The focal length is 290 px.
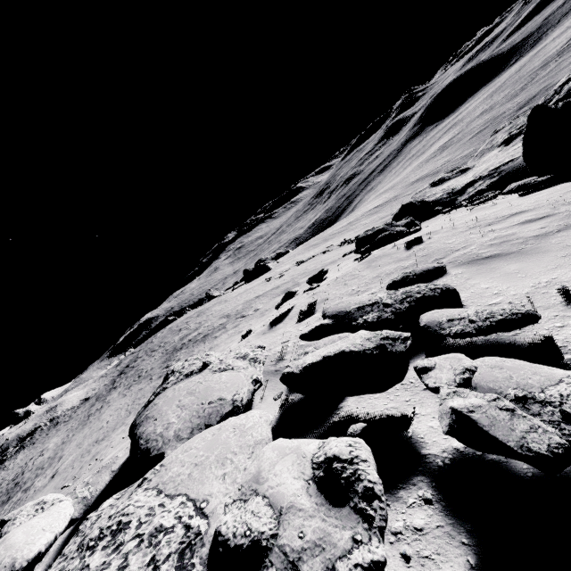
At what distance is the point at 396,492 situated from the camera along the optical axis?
1.92m

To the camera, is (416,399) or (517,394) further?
(416,399)

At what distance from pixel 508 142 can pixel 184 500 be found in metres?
41.7

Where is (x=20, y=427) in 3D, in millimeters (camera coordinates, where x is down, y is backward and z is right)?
(26651, -53469, -49542)

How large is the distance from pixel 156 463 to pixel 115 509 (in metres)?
0.59

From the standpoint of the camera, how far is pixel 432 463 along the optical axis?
2.03 metres

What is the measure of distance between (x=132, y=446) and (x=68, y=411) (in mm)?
60669

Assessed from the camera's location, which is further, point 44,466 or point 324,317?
point 44,466

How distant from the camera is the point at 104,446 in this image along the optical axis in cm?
1180

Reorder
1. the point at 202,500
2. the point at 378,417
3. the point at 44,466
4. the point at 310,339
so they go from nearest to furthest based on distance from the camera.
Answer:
the point at 202,500 < the point at 378,417 < the point at 310,339 < the point at 44,466

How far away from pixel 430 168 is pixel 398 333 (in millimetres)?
64608

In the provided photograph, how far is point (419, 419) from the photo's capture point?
2.48 metres

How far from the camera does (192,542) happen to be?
1530mm

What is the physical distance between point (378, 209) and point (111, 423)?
157 ft

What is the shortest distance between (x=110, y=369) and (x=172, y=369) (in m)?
74.0

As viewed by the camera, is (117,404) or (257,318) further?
(117,404)

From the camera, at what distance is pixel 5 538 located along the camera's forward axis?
2.27 m

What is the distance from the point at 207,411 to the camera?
2.95 meters

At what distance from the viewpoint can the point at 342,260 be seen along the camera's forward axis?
18750mm

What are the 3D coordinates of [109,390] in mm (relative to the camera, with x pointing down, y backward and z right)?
(13884, -37812, -23337)

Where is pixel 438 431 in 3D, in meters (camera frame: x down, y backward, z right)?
(1.17, -2.29, 1.22)

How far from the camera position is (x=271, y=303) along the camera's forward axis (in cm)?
1786

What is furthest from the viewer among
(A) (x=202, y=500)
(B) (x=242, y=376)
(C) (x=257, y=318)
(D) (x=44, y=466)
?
(D) (x=44, y=466)
